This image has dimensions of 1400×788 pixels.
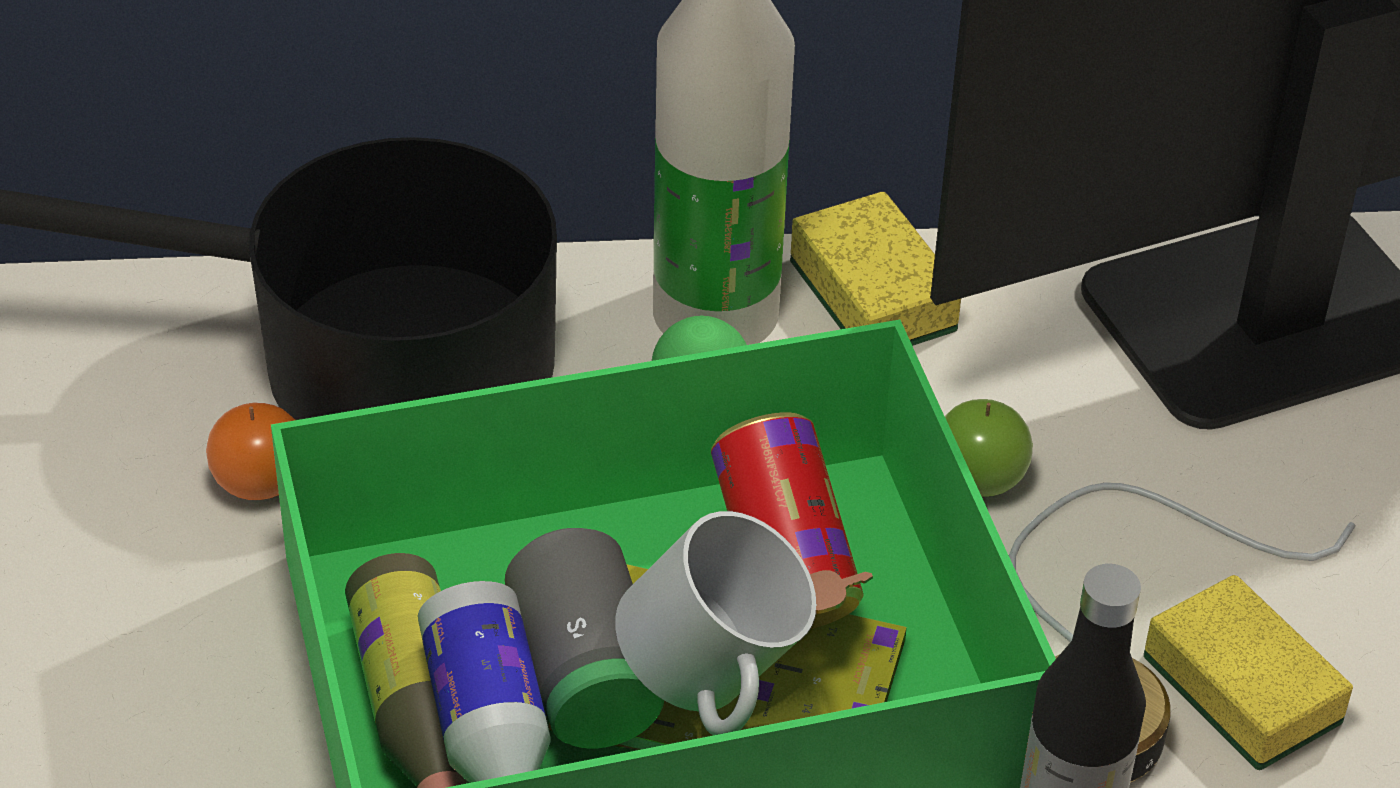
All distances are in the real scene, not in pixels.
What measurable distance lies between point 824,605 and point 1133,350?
38.2 cm

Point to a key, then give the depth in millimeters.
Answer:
[834,588], 1687 millimeters

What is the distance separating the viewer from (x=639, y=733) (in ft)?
5.506

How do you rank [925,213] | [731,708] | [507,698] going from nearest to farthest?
1. [507,698]
2. [731,708]
3. [925,213]

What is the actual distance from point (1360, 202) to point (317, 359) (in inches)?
40.42

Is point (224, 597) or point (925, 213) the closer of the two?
point (224, 597)

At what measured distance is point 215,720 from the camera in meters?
1.714

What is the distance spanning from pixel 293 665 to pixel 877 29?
31.12 inches

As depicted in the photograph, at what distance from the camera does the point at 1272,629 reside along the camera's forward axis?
1737 millimetres

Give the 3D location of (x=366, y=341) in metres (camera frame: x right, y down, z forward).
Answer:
(-0.209, -0.033, 1.789)

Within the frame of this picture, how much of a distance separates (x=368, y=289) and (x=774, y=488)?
1.321 feet

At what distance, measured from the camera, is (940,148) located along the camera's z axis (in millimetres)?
2353

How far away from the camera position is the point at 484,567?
1.802 metres

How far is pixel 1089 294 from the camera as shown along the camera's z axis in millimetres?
1989

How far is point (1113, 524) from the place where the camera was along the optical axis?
1.846m

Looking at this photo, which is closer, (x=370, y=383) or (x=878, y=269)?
(x=370, y=383)

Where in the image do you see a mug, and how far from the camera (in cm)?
(739, 593), 168.8 cm

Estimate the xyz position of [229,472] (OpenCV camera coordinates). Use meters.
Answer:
(-0.298, 0.050, 1.808)

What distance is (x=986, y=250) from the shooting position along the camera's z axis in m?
1.818
